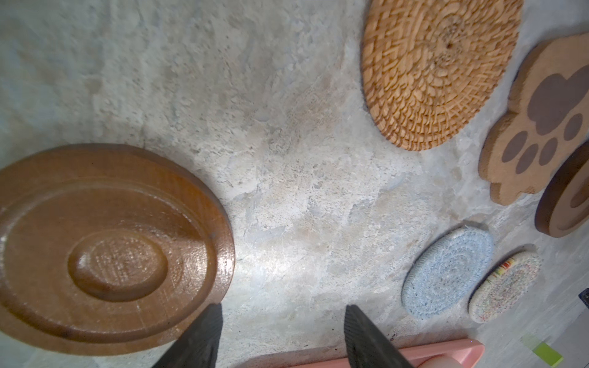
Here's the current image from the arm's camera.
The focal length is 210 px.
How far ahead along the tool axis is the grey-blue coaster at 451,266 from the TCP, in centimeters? 8.7 cm.
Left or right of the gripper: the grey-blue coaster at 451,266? Right.
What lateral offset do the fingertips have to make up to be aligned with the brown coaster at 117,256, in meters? 0.081 m left.
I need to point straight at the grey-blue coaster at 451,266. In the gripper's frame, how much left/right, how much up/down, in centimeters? 16.5 cm right, 6.0 cm down.
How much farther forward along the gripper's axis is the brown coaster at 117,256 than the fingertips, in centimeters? 1.7 cm.
